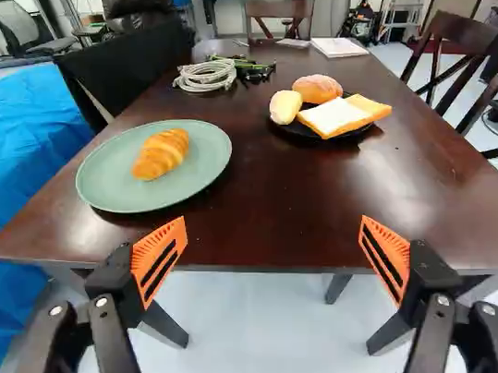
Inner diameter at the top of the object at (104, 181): 0.237 m
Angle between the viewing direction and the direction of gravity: 45 degrees
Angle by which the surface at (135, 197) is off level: 5 degrees
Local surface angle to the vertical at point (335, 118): 80 degrees
